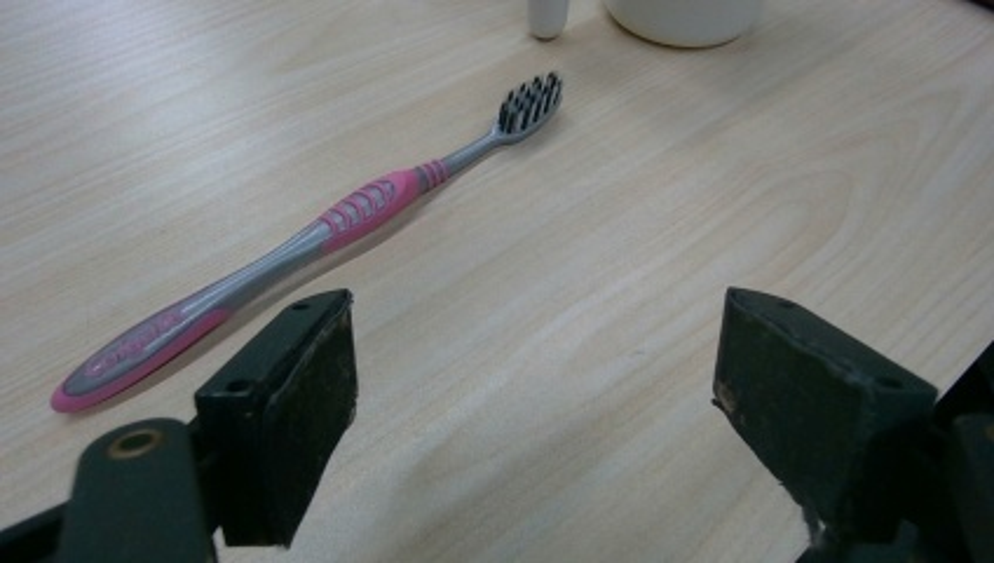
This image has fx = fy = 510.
Q: The pink handle at (371, 205) width (millimeters)?
A: 13
Q: Measure longest side of the pink handle at (371, 205). Use millimeters.
A: 44
Q: what is distance between the toothbrush at (167, 334) and the pink handle at (371, 205)
Use millimeters.
A: 69
